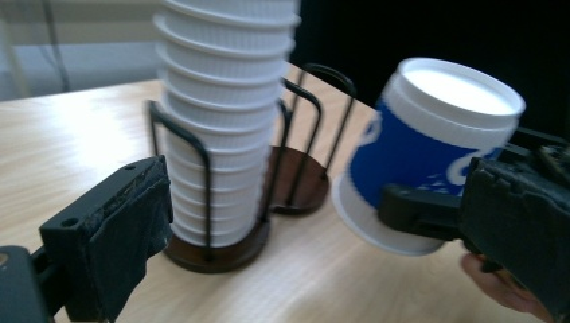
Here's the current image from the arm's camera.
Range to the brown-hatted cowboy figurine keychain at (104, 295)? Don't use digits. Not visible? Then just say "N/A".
N/A
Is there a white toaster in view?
No
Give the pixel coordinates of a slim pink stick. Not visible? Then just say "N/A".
N/A
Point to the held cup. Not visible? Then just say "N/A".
(422, 150)
